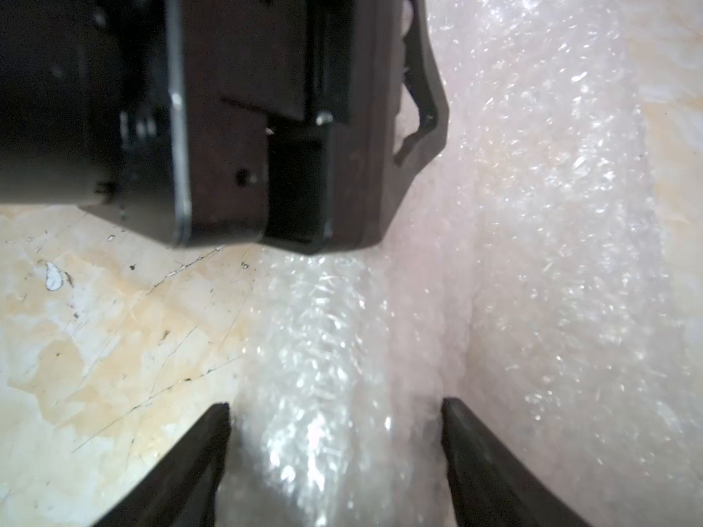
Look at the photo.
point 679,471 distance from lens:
5.3 in
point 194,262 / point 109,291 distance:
1.8 in
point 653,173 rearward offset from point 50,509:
2.5 in
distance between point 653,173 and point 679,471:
5.6 in
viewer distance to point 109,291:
5.8 in
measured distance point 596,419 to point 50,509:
9.4 in
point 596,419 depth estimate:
5.5 in
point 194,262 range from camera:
6.1 in
